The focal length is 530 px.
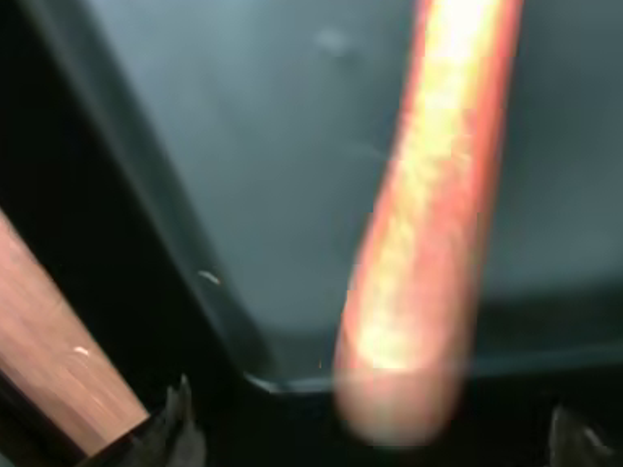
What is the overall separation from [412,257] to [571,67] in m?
0.07

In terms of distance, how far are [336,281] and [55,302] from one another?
0.12 m

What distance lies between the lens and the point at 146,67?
15.9 centimetres

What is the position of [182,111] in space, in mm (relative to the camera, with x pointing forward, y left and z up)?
(163, 38, 36)

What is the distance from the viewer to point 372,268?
17.4 cm

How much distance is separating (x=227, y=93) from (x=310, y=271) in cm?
6.4

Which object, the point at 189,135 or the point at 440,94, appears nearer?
the point at 440,94

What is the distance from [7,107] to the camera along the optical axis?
0.16 m

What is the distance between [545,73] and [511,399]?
0.359ft

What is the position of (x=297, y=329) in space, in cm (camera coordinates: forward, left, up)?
(19.8, 0.5, -3.6)

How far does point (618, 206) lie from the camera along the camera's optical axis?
0.14 m

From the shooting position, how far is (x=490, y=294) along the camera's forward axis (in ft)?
0.56

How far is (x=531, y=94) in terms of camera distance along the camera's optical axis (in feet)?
0.44

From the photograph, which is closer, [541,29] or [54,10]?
[541,29]

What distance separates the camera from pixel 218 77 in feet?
0.51

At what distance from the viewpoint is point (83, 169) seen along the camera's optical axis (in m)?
0.18

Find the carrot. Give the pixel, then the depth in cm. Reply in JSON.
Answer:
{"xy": [421, 211], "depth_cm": 15.6}

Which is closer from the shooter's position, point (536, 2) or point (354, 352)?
point (536, 2)

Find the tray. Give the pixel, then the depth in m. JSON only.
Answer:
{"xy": [213, 146], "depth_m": 0.167}
